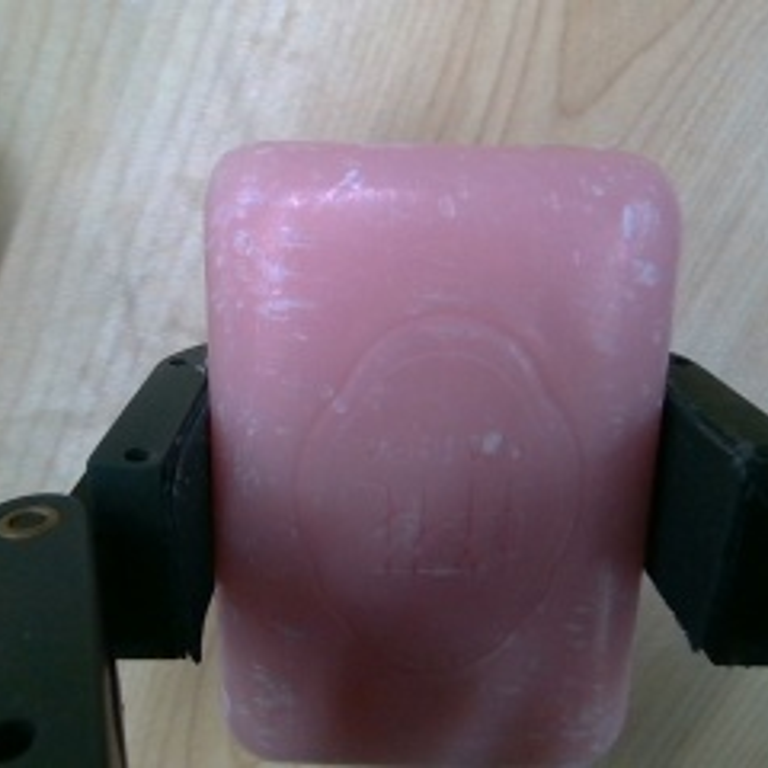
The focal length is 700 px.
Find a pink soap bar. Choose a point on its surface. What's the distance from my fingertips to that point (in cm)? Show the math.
Where the fingertips would meet: pixel (411, 396), depth: about 11.2 cm
Pink soap bar: pixel (440, 280), depth: about 7.1 cm
Forward = object depth - fingertip depth = 7.1 - 11.2 = -4.1 cm
Right of the fingertips: about -0.1 cm
Down from the fingertips: about -1.3 cm
Straight-line distance = sqrt(forward^2 + right^2 + down^2) = sqrt((-4.1)^2 + (-0.1)^2 + (-1.3)^2) = 4.3 cm
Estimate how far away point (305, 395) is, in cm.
7.4
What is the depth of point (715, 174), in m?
0.12
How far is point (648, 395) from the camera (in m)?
0.08
